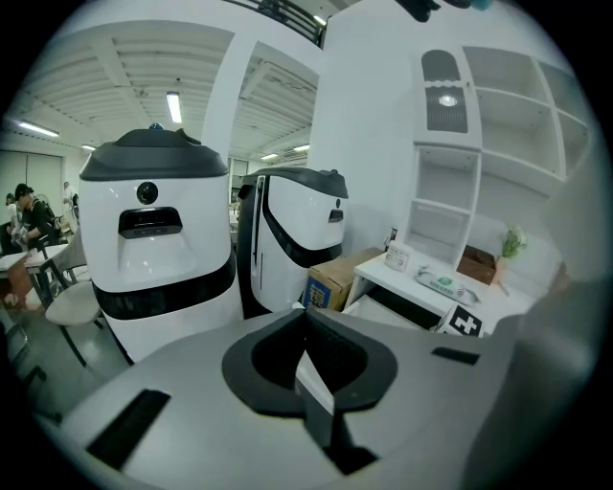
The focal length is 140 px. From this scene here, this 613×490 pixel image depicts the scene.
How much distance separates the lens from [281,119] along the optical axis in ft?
8.217

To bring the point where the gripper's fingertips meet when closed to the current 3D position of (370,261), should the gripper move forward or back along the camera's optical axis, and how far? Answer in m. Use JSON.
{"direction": "forward", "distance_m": 0.338}

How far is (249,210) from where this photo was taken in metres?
0.812

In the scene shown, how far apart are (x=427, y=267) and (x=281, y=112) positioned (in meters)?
3.330

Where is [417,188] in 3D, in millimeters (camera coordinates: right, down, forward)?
(528, -252, 556)

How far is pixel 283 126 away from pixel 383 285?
151.43 inches

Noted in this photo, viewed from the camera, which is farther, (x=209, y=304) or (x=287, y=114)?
(x=287, y=114)

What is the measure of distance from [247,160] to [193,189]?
5169 mm

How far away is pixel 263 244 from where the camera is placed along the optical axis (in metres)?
0.751

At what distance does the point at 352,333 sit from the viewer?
0.070 meters

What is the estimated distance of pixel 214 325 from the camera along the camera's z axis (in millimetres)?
433

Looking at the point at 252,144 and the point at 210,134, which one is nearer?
the point at 210,134

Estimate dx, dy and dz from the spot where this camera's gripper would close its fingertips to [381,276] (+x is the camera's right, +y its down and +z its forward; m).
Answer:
(0.201, 0.041, 0.250)

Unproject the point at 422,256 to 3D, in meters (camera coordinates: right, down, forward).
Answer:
(0.550, 0.072, 0.561)

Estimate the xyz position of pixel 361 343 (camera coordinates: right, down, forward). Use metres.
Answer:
(0.028, 0.051, 0.060)

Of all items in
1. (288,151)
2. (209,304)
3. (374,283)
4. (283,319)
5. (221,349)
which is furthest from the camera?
(288,151)

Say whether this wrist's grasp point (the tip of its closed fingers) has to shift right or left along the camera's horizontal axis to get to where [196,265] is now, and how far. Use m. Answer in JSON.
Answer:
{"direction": "left", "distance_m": 0.324}

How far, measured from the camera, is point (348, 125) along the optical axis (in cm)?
93.4

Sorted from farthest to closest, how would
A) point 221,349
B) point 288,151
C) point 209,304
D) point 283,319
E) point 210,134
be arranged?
1. point 288,151
2. point 210,134
3. point 209,304
4. point 283,319
5. point 221,349

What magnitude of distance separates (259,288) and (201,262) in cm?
50.8

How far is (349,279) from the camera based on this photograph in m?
0.456

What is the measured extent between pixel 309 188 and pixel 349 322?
61.8 centimetres

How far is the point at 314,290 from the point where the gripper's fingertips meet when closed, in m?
0.409

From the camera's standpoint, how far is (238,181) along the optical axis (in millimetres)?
4452

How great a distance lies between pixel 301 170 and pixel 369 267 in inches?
20.49

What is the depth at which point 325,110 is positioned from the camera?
1.071 m

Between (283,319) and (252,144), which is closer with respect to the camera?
(283,319)
